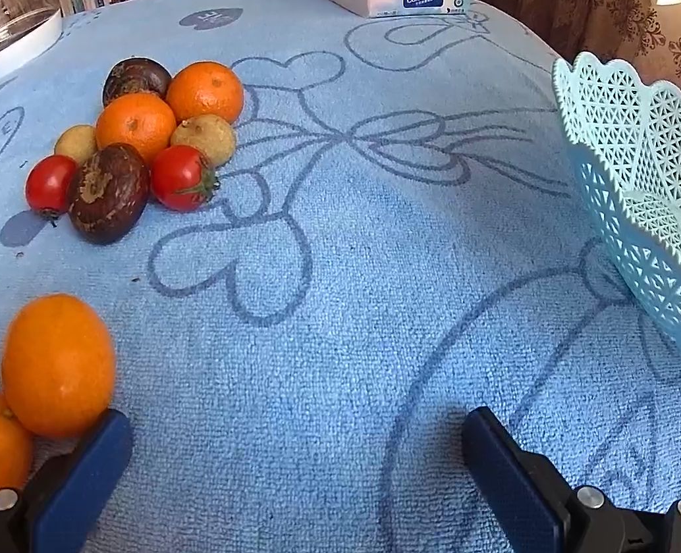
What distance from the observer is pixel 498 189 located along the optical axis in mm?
176

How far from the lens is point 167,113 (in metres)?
0.16

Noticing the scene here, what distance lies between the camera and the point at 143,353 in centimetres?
11.7

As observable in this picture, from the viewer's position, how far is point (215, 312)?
0.13 m

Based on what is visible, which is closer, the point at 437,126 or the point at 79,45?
the point at 437,126

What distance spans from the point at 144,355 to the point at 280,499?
0.205 ft

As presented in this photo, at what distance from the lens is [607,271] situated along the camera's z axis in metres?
0.15

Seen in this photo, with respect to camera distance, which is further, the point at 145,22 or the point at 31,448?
the point at 145,22

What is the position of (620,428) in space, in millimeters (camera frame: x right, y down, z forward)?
(99, 50, 108)

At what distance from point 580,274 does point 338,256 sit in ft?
0.34

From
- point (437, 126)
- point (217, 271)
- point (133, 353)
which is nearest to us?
point (133, 353)

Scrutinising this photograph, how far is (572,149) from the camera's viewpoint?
122 mm

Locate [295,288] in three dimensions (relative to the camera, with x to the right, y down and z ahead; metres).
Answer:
(-0.015, 0.004, 0.135)

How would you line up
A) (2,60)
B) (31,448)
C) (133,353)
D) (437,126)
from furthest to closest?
(2,60) > (437,126) > (133,353) > (31,448)

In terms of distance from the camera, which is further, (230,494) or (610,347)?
(610,347)

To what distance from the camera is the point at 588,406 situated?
0.11m

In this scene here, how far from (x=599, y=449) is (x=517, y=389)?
38mm

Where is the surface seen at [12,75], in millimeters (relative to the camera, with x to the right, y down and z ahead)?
(-316, -211, 266)

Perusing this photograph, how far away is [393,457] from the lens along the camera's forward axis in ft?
0.34

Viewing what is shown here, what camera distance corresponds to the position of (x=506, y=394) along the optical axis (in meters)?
0.12

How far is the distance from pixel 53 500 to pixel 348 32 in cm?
33.9

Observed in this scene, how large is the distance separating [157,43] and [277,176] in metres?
0.23

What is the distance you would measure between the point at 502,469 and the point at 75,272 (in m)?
0.16
